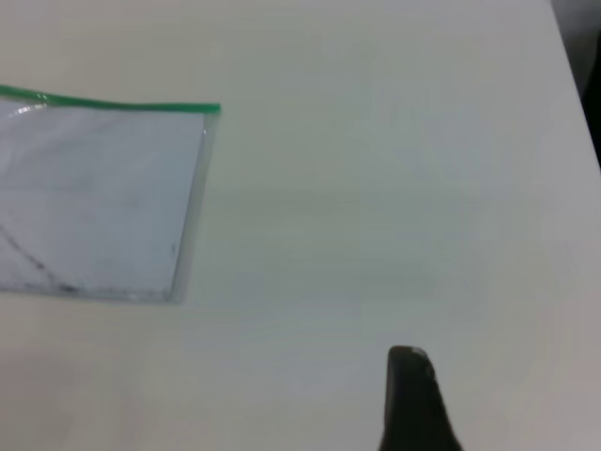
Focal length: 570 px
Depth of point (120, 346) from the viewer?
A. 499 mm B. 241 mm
A.
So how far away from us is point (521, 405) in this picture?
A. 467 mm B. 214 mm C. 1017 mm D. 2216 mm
A.
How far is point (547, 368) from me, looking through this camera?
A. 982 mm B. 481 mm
B.
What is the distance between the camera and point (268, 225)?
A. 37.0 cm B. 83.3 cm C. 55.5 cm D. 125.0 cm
C.
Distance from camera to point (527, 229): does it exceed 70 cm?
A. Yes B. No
B.
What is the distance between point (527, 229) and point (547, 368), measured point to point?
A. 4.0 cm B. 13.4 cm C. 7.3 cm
B.
